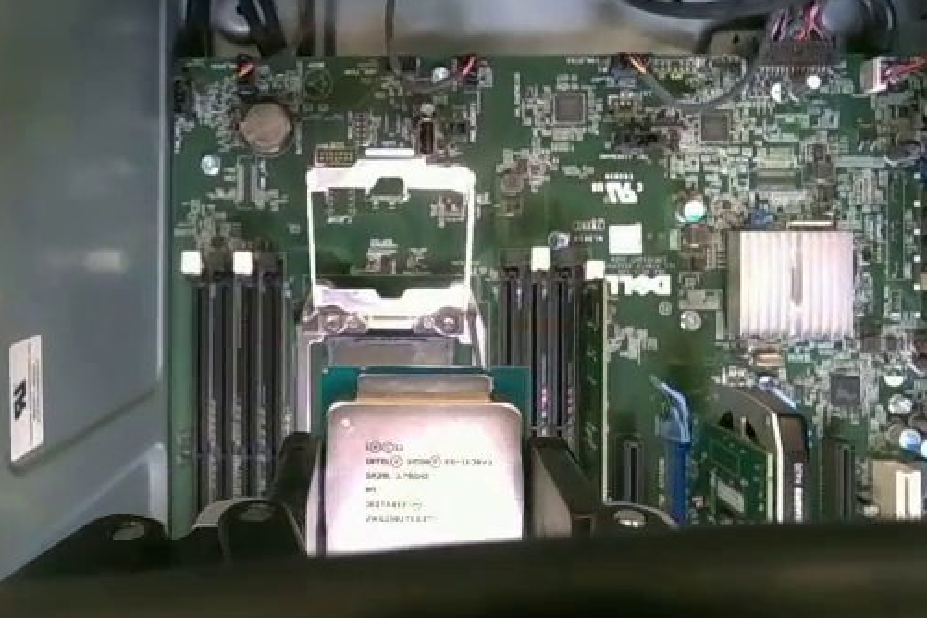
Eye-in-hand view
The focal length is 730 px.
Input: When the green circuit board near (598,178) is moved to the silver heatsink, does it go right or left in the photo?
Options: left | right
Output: right
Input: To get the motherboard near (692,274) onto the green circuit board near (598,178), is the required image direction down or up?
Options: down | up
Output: up
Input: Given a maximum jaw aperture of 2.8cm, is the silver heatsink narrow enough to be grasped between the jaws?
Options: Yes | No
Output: No
